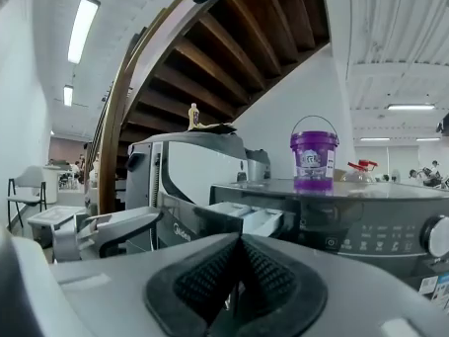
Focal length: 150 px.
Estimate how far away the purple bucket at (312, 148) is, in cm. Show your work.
Real size: about 13.5 cm
Edge pixels: (293, 152), (335, 152)
Size in pixels = 335 - 293 = 42 px
Depth = focal length * real size / size in pixels = 150 * 13.5 / 42 = 48.2 cm
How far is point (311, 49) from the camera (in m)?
1.508
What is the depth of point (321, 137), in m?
0.430
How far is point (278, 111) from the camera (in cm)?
174.9
